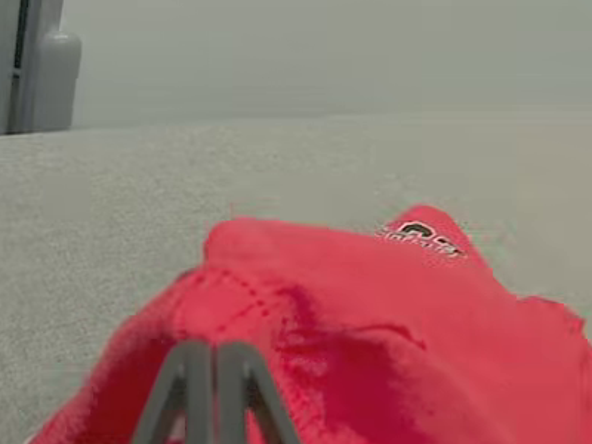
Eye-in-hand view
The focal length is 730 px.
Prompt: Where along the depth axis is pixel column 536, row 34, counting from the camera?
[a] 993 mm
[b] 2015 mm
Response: a

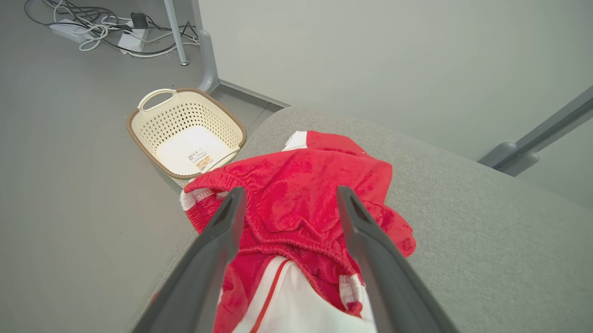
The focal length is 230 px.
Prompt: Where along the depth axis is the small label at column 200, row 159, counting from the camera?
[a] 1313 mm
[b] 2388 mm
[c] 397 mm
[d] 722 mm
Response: d

